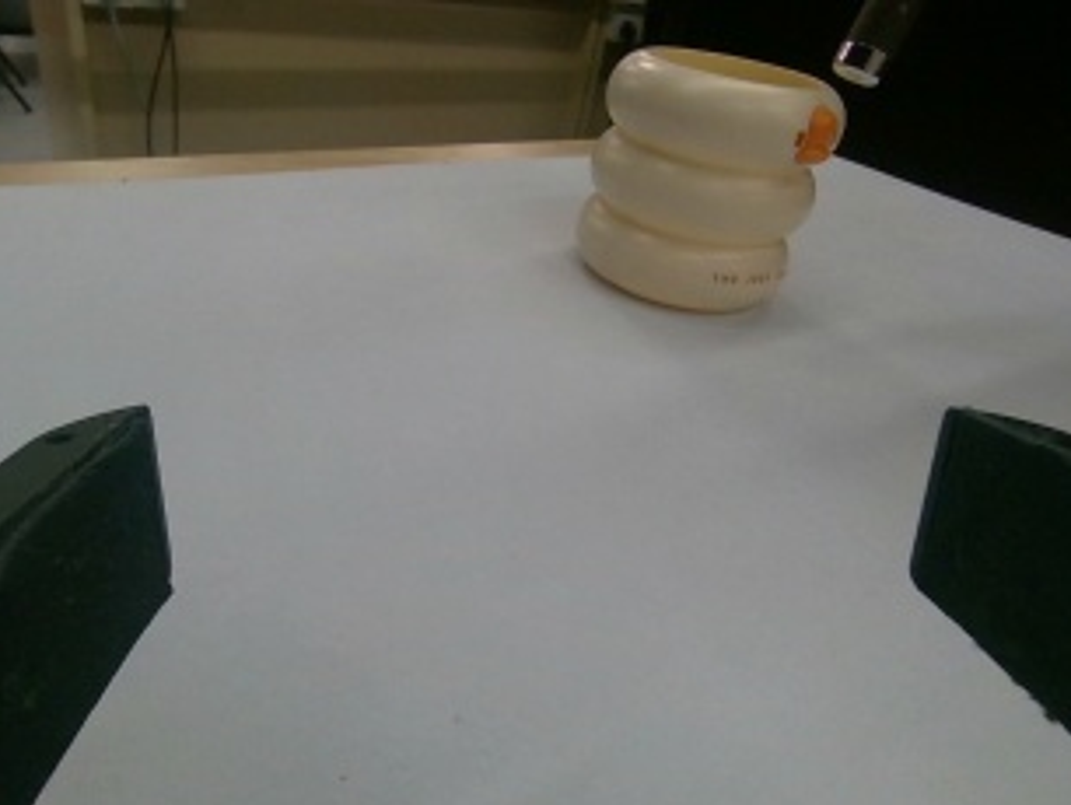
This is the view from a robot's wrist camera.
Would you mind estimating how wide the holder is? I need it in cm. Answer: 9.9
